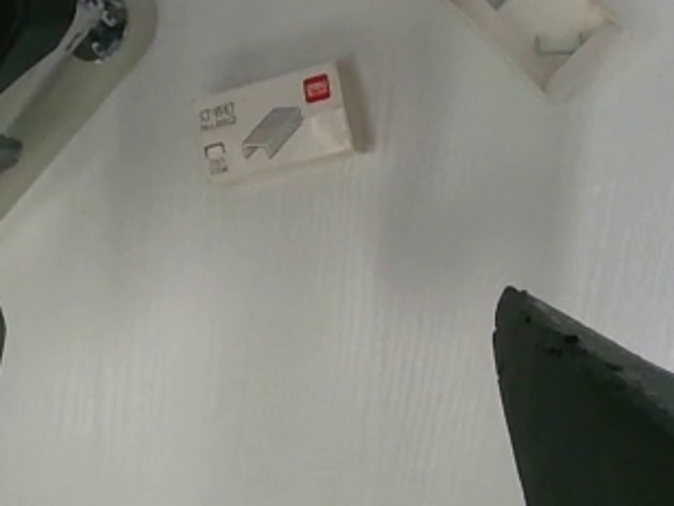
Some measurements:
Query: For this image, determine the depth of point (x=282, y=131). Give it in inches. Number only.
Result: 10.8
Query: How far is point (x=498, y=251) from where the picture was taken (inches)? Number only.
Result: 10.9
Query: Distance from point (x=489, y=452) to point (x=282, y=131) (inches)? Number only.
Result: 4.9
Query: Judge whether point (x=489, y=452) lies more than 30 inches away from the camera. Answer yes or no.
Result: no
Query: Is point (x=249, y=203) out past 5 inches from the camera? Answer yes or no.
Result: yes
Query: distance point (x=498, y=251) and point (x=413, y=79)
Give it in inches. Number only.
Result: 2.4
Query: What distance is there between point (x=487, y=398) and point (x=199, y=480) (inches)? Number only.
Result: 4.3
